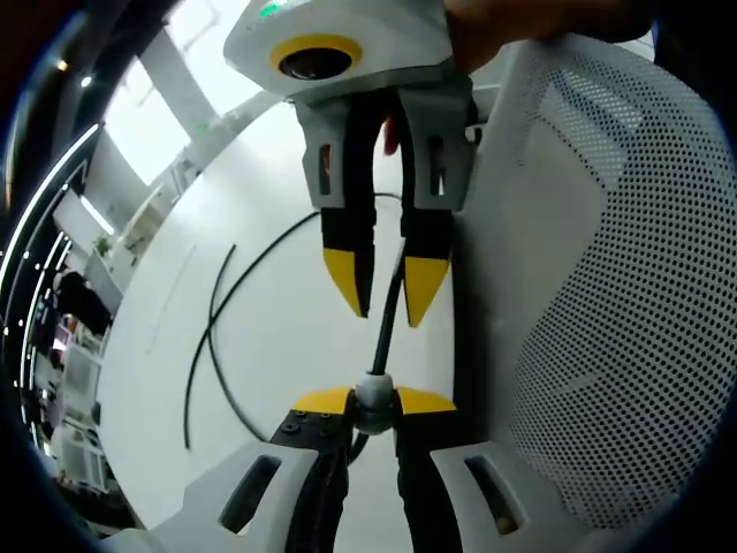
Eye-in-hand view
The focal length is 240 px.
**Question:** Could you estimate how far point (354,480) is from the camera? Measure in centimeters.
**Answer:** Approximately 15.5 cm

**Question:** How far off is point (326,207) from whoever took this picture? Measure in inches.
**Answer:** Approximately 4.7 in

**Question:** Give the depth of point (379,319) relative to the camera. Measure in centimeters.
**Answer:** Approximately 23.6 cm

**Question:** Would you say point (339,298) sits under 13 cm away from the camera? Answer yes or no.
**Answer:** No

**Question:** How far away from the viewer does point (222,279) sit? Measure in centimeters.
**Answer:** Approximately 36.2 cm

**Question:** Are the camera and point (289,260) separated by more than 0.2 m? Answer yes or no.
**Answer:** Yes

